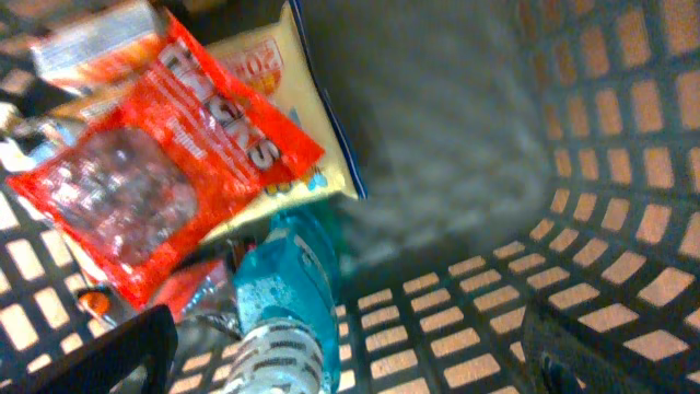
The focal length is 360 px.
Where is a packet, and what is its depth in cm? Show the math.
Pixel: (173, 160)
Edges: (84, 248), (246, 86)
Size in the image = sqrt((246 - 84)^2 + (248 - 86)^2) = 229 px
Actual size: about 14.0 cm
Depth = focal length * actual size / size in the image = 360 * 14.0 / 229 = 22.0 cm
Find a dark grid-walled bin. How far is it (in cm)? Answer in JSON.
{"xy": [604, 258], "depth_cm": 20.3}
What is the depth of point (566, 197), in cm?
25.5
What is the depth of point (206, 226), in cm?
22.1
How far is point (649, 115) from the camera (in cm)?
18.2
